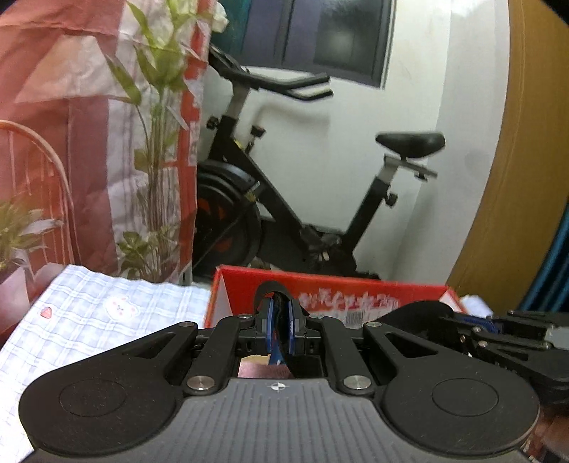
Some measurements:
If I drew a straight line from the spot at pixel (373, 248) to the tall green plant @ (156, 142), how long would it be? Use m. 1.058
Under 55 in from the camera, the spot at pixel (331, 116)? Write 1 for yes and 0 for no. 1
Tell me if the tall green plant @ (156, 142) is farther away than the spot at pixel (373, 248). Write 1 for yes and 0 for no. 0
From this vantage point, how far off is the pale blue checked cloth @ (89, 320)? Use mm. 307
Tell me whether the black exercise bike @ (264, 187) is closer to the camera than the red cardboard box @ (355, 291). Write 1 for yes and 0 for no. 0
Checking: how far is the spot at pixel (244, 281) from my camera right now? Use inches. 11.1
